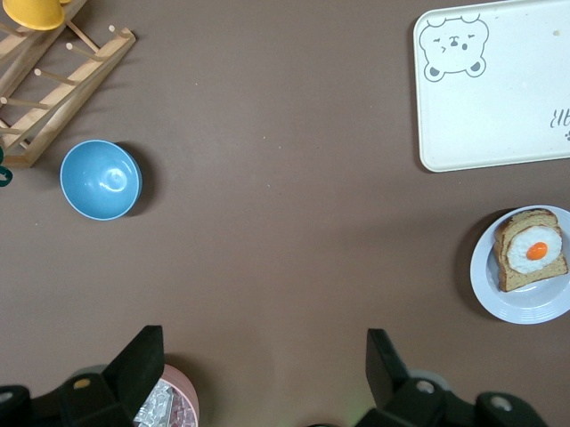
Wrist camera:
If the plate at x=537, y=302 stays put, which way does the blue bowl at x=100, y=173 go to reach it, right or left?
right
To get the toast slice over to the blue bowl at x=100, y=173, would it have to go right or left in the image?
left
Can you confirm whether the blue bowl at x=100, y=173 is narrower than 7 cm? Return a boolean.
false
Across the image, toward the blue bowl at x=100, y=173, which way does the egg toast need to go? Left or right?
left
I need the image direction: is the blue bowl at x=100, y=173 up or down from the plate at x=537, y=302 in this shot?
up
